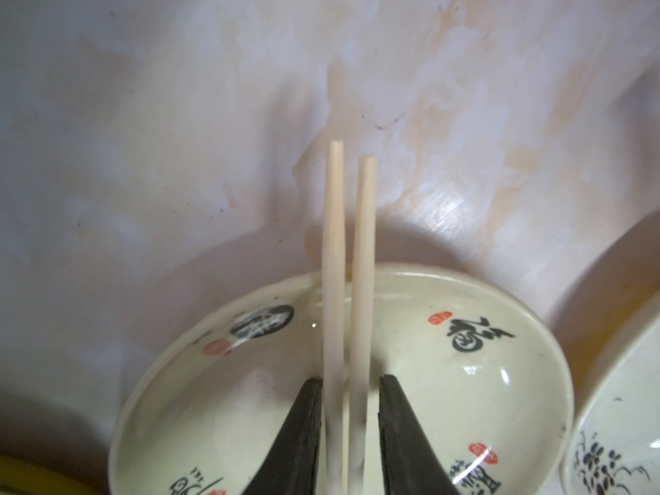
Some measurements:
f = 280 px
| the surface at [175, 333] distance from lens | 9 centimeters |
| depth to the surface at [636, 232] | 9 centimeters |
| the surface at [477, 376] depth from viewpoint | 10 centimeters |
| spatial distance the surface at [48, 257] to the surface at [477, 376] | 14 centimeters |
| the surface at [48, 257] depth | 8 centimeters |
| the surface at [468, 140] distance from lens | 7 centimeters |
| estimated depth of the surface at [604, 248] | 9 centimeters |
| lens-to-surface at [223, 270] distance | 8 centimeters |
